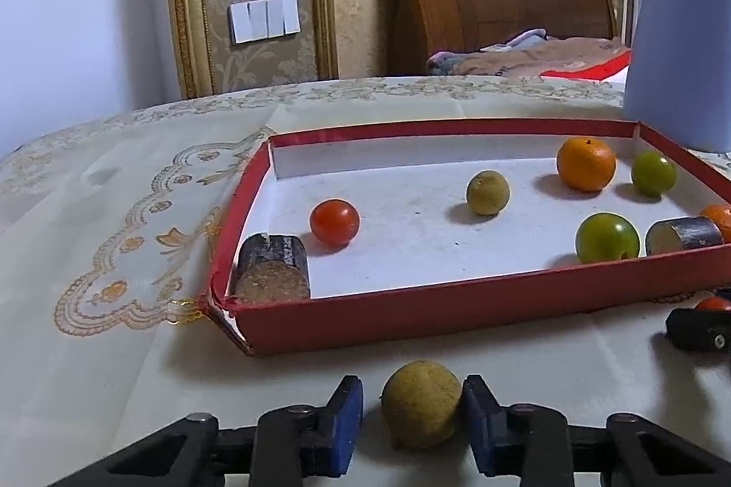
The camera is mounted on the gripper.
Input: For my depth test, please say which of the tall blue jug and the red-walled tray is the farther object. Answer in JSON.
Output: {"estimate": "tall blue jug"}
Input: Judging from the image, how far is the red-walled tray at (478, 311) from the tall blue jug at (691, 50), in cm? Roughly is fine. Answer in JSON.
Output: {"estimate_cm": 41}
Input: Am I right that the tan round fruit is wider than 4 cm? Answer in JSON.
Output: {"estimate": false}
